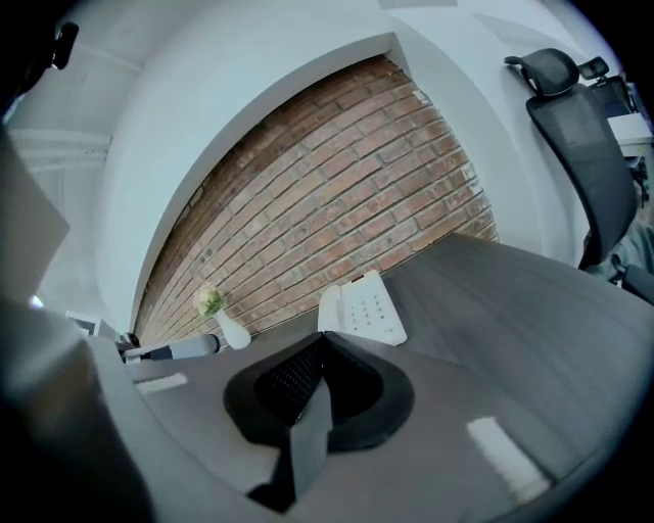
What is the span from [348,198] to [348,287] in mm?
291

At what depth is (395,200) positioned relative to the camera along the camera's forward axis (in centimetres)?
47.0

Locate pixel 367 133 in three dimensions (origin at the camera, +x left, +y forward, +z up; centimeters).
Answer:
(-14.2, 42.4, 42.1)

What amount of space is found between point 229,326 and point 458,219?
41.12 inches

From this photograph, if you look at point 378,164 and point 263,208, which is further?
point 263,208

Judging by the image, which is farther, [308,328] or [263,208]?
[263,208]

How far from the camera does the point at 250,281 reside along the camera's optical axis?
2.098ft

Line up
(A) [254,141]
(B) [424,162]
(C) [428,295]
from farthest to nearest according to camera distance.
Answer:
(A) [254,141], (B) [424,162], (C) [428,295]

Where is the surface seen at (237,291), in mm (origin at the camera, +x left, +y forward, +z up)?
(416, 669, -158)

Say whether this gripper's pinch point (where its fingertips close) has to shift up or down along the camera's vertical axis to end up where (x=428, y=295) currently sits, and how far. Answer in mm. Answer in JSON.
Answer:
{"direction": "down", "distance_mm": 30}

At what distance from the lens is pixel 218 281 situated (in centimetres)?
67.6

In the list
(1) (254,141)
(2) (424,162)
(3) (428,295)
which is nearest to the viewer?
(3) (428,295)

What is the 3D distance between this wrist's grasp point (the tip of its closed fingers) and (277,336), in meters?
0.56

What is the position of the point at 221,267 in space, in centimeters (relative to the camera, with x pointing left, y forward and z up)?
(49.1, 64.9, -4.1)

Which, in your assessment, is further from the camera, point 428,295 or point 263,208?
point 263,208

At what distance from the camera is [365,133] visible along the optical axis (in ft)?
1.40

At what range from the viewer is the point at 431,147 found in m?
0.40

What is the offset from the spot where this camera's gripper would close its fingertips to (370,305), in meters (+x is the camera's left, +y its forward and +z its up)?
(-0.107, 0.219, -0.052)

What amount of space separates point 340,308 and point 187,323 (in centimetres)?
118.4

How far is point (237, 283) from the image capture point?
0.66 meters

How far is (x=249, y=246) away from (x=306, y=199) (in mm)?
300

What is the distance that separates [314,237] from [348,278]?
0.647 feet

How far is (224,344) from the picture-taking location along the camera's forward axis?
0.81 metres

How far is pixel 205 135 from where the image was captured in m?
0.36

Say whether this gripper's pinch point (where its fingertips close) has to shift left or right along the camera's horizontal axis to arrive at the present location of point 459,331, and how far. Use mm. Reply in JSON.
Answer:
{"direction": "right", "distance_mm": 222}

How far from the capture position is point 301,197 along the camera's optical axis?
20.32 inches

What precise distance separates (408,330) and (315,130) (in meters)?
0.64
